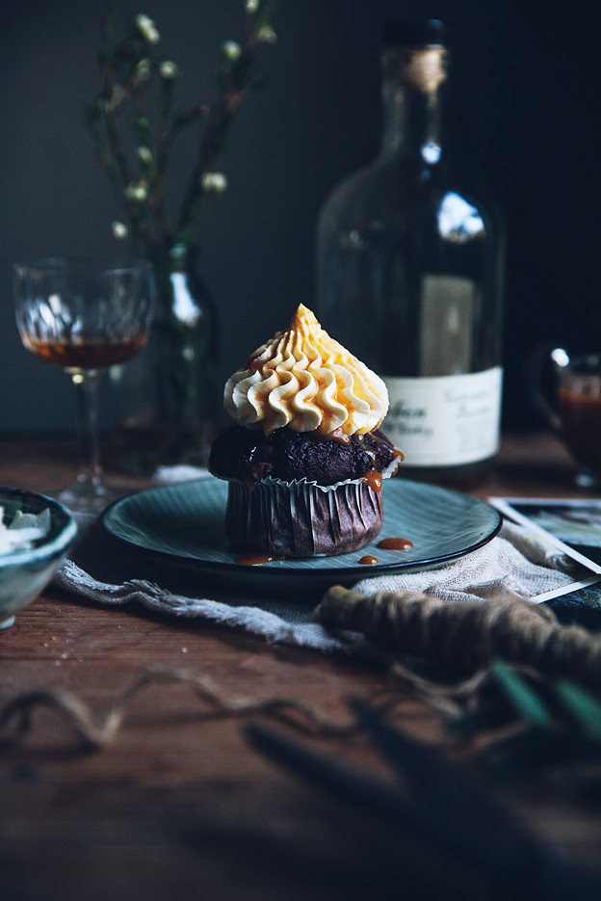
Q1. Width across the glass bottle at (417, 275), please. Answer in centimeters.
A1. ~10 centimeters.

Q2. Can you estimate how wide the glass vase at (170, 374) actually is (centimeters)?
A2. ~6 centimeters.

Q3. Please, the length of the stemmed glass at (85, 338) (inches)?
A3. ~5 inches.

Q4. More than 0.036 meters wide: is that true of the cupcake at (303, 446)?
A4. Yes.

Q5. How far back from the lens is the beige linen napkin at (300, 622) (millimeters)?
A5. ~530 millimeters.

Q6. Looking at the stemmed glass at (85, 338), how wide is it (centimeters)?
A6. ~6 centimeters.

